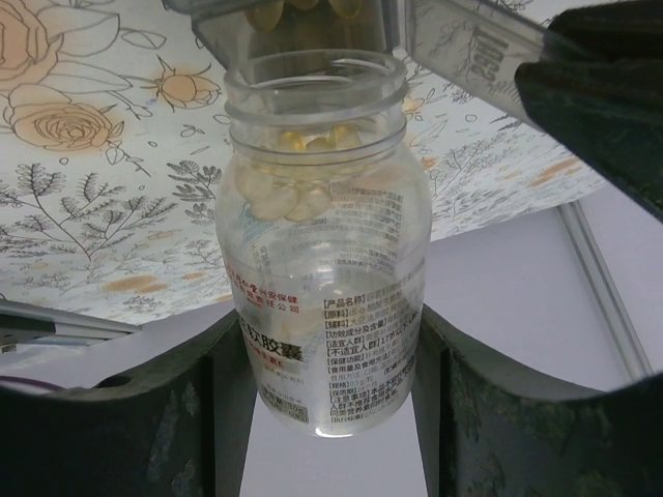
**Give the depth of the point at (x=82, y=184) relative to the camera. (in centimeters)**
around 15.9 centimeters

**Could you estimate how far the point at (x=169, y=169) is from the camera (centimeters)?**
around 16.9 centimeters

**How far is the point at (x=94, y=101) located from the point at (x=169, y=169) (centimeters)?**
around 5.2 centimeters

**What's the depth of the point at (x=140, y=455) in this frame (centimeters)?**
around 5.8 centimeters

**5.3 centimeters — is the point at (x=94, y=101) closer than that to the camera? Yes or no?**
no

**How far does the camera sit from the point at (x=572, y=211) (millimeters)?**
around 707 millimeters

